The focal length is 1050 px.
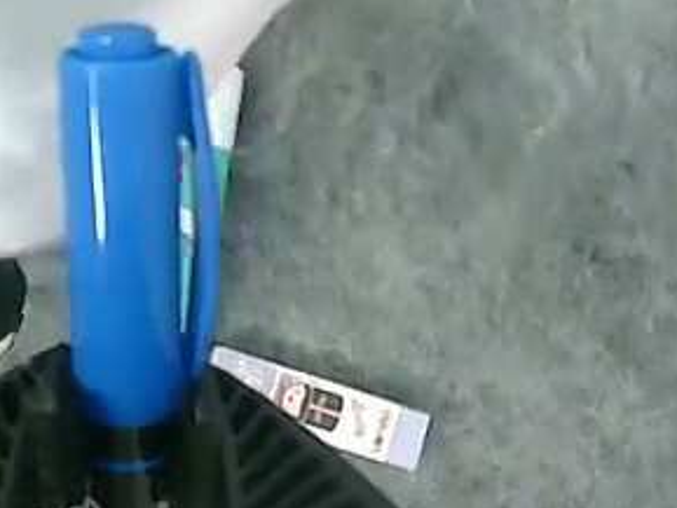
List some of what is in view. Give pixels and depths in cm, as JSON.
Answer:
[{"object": "blue capped pen", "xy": [132, 197], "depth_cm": 10.7}]

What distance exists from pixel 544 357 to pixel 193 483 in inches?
7.70

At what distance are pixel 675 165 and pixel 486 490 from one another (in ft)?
0.340

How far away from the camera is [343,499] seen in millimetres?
107

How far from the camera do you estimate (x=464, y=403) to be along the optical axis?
0.987 ft

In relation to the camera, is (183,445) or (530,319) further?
(530,319)

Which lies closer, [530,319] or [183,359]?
[183,359]

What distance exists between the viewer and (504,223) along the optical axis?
0.299 metres

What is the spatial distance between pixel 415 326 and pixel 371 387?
0.021 m

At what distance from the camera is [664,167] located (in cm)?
30.3

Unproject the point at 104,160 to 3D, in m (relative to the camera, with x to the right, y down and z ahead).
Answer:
(-0.024, -0.010, 0.105)

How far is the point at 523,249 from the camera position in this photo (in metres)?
0.300

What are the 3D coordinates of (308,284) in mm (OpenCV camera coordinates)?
(-8, 8, 294)

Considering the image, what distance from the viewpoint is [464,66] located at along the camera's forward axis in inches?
11.65

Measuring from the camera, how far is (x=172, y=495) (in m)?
0.126

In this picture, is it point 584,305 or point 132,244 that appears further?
point 584,305

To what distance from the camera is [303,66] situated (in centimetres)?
29.1

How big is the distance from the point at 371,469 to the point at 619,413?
0.070 meters
